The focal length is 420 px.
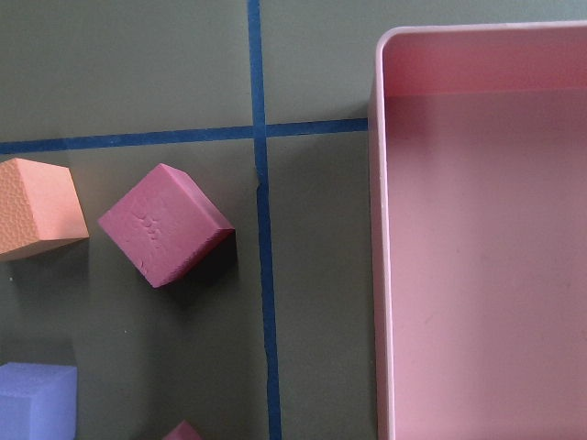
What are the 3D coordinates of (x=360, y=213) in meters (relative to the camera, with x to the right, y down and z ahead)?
(0.053, -0.004, 0.340)

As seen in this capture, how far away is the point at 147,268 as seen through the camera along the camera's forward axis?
11.38 inches

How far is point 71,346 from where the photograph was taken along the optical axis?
35.2 centimetres

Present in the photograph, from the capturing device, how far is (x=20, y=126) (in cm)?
35.3

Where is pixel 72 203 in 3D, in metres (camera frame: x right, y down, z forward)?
(-0.178, -0.012, 0.341)

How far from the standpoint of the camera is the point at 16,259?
0.353m

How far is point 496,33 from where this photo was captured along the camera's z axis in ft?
0.794

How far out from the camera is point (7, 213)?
0.291 m

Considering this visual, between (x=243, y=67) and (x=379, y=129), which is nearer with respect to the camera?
(x=379, y=129)

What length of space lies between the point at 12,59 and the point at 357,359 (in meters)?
0.378

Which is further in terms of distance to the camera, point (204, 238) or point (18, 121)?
point (18, 121)

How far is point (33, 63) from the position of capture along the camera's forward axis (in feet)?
1.153

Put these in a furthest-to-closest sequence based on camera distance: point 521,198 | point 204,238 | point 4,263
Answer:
point 4,263
point 521,198
point 204,238

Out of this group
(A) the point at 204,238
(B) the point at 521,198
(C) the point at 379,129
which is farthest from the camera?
(B) the point at 521,198

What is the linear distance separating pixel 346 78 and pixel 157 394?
11.84 inches

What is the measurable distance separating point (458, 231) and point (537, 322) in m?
0.094

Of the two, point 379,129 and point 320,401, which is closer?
point 379,129

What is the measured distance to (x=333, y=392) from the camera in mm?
343

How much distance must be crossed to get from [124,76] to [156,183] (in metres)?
0.119

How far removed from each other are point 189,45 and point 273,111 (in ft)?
0.288

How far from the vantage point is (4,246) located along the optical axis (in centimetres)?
29.1

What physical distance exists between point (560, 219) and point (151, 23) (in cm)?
36.3

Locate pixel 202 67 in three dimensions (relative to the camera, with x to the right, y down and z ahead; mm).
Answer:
(-75, -123, 345)
